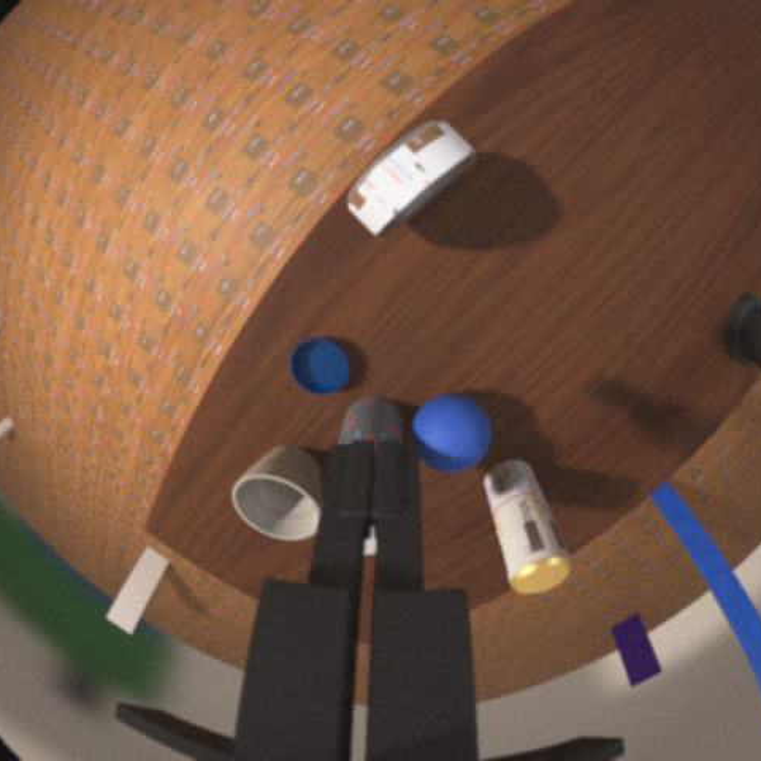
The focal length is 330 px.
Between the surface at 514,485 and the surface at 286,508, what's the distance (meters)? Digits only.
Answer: 0.23
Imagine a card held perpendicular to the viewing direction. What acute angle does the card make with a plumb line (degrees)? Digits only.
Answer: 65
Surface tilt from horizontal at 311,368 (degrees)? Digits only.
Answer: 1
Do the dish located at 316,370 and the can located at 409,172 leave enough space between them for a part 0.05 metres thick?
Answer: yes
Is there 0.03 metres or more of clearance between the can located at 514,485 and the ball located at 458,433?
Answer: yes
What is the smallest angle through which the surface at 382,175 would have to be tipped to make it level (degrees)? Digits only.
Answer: 20
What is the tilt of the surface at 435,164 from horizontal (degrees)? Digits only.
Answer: 14
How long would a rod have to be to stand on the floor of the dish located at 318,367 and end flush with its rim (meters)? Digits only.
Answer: 0.01
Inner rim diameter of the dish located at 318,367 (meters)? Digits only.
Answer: 0.05
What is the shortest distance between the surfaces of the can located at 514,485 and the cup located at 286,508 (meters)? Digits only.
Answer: 0.16
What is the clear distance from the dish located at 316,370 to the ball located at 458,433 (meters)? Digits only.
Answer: 0.07
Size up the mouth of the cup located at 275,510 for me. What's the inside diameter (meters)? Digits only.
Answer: 0.08
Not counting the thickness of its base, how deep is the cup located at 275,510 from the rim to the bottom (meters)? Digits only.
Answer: 0.06
